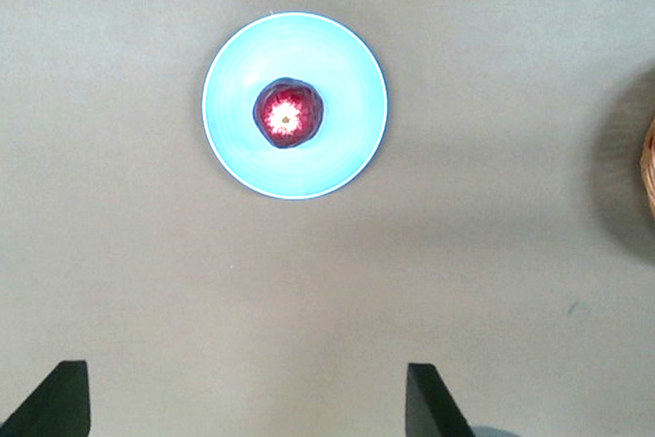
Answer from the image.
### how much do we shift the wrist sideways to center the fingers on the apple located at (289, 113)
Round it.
Right 2 cm.

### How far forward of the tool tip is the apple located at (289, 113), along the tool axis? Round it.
37 cm.

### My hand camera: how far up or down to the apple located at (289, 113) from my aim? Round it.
Up 11 cm.

